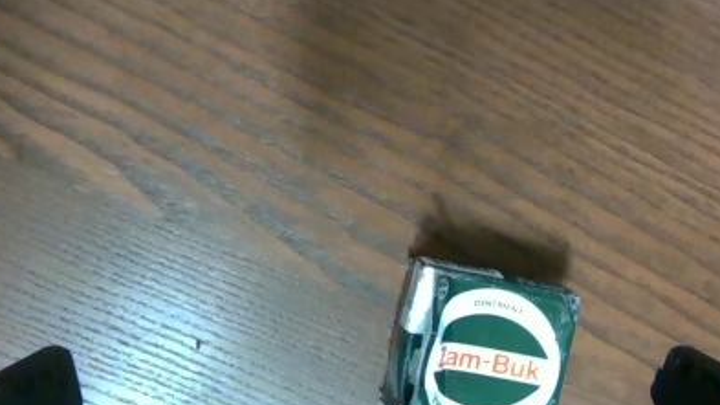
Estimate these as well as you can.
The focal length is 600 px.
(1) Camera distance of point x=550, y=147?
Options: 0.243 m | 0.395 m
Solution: 0.243 m
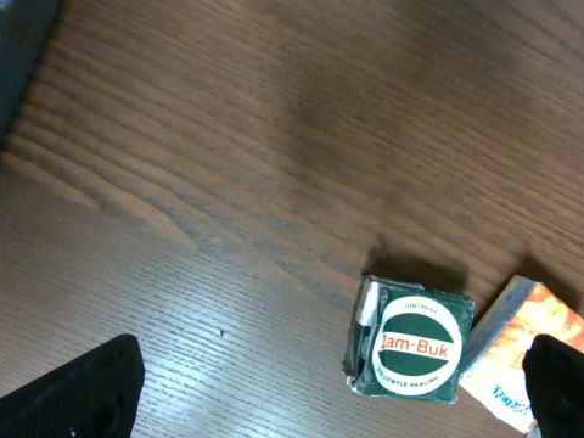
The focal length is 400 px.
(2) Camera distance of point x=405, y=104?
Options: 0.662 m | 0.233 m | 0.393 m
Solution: 0.233 m
